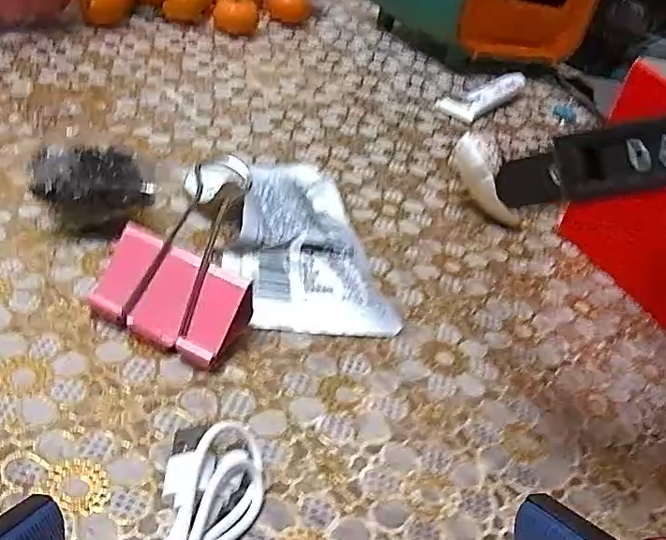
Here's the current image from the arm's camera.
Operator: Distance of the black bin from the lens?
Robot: can't see any black bin
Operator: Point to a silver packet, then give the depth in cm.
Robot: column 308, row 253, 27.3 centimetres
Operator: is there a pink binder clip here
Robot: yes
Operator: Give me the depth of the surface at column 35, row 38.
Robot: approximately 43.5 centimetres
